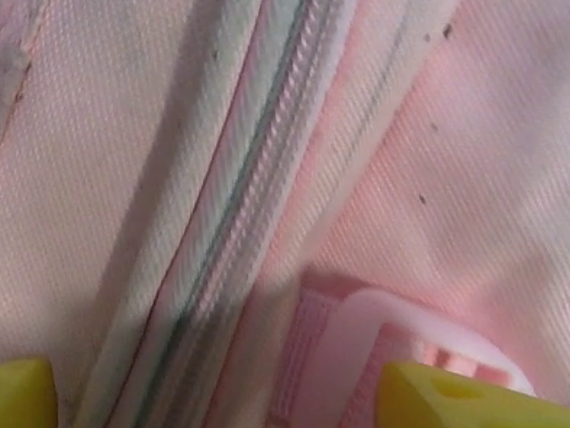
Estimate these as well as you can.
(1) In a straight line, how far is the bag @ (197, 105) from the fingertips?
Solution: I estimate 4.6 cm.
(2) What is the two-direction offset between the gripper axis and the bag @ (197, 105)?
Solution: It's 0.3 cm to the left and 4.3 cm up.
